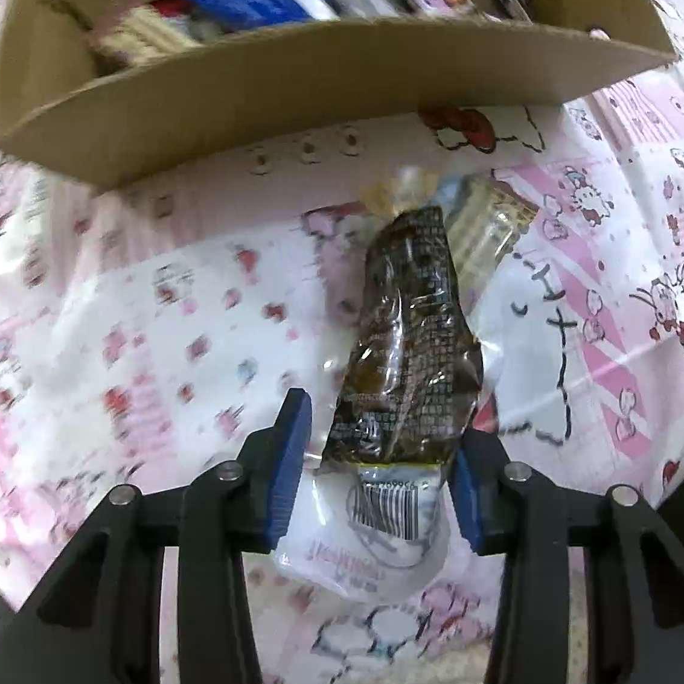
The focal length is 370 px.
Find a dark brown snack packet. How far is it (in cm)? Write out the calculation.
Location: (415, 376)
Edges: (359, 329), (481, 356)
Span in the image = √((481 - 359)² + (356 - 329)²) = 125 px
True span ≈ 4.0 cm
Depth = focal length · true span / span in the image = 370 · 4.0 / 125 = 11.8 cm
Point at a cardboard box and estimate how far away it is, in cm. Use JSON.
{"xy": [119, 128], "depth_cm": 9.2}
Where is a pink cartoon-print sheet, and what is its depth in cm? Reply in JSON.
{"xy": [105, 340], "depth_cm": 13.3}
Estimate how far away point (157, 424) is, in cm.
13.1
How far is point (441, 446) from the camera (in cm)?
9.5
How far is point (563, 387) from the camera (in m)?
0.157
